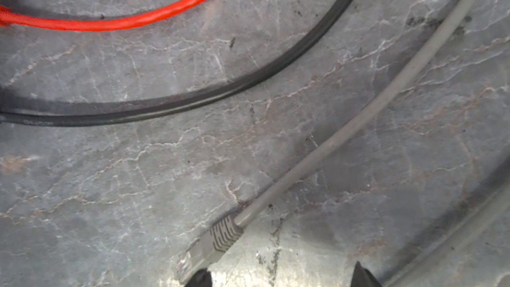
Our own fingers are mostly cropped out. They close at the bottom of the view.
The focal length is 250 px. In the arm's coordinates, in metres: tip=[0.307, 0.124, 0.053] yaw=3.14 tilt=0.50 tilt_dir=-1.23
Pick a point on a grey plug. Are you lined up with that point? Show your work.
Grey plug: pixel (207, 248)
Going straight down, the gripper lands at: (292, 240)
Gap right in the image: about -0.049 m
Gap up in the image: about -0.007 m
Image right, in the arm's axes = (cos(yaw), sin(yaw)) = (cos(3.14), sin(3.14)) = (-1.000, 0.002)
Image up, in the arm's axes = (-sin(yaw), cos(yaw)) = (-0.002, -1.000)
Move = gap right * image right + gap up * image up = -0.049 * (-1.000, 0.002) + (-0.007) * (-0.002, -1.000) = (0.049, 0.007) m
Target = tip + move = (0.307, 0.124) + (0.049, 0.007) = (0.356, 0.131) m
Distance to move = sqrt(0.049^2 + 0.007^2) = 0.049 m
Lined up (within 0.02 m)? 0.049 >= 0.02, so no
